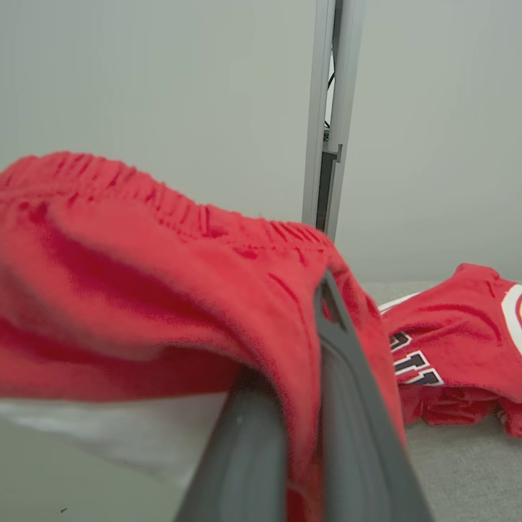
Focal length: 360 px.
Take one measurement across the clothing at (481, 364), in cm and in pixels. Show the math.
Actual span ~ 13.1 cm
Opposite edges: (474, 422), (494, 270)
Span in pixels = sqrt((494 - 474)**2 + (422 - 270)**2) = 153 px
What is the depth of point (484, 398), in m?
0.26
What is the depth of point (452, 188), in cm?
74.4
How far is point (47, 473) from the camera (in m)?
0.56
